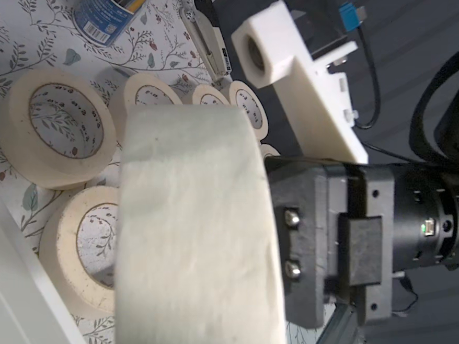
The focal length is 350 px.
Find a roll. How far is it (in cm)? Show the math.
Position in the image: (52, 119)
Edges: (11, 163), (97, 94)
Span in the image = sqrt((97 - 11)^2 + (163 - 94)^2) = 110 px
Actual span ≈ 11.3 cm
Depth = focal length * actual span / span in the image = 350 * 11.3 / 110 = 36.0 cm
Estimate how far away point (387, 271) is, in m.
0.157
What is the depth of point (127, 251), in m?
0.077
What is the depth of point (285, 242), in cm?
15.3
